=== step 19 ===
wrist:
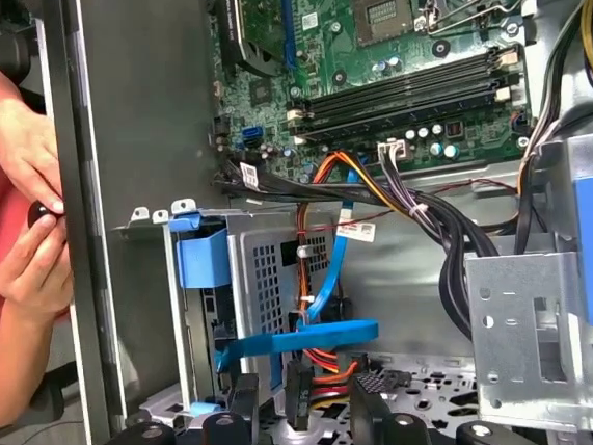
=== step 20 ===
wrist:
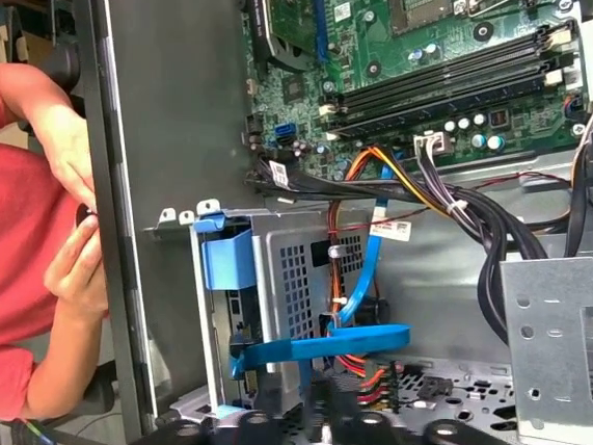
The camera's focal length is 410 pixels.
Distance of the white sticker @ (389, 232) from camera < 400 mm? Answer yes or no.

yes

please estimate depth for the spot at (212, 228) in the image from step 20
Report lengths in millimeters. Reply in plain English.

211 mm from the camera.

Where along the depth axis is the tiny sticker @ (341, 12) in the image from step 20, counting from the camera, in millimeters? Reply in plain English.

The camera is 324 mm from the tiny sticker @ (341, 12) in the image from step 20.

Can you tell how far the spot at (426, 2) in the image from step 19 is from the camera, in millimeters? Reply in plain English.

Depth: 292 mm.

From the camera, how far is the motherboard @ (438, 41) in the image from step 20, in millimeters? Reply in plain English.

Approximately 285 mm.

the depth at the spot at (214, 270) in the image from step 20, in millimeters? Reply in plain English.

Maybe 219 mm.

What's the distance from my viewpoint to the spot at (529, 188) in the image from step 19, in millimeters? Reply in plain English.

213 mm from the camera.

